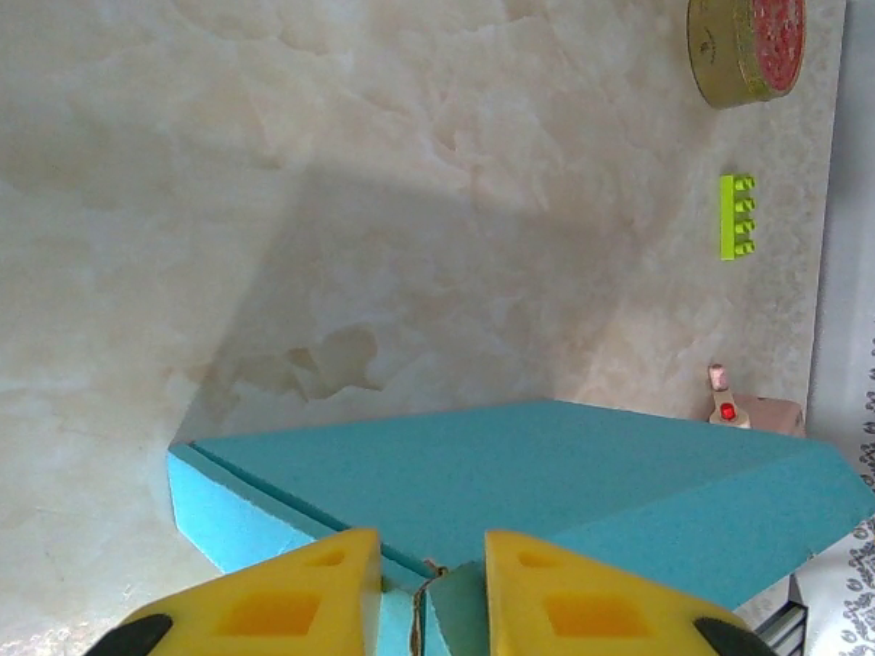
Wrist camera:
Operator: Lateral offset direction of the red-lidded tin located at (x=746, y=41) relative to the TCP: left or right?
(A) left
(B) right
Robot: B
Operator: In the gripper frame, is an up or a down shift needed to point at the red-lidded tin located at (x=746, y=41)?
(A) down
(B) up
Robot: B
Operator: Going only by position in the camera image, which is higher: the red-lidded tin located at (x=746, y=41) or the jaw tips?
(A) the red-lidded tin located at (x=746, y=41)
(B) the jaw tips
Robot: A
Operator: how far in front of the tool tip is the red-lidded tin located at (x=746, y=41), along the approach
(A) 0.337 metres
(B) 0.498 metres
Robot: A
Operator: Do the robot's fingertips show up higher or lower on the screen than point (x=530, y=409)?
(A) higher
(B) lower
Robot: B
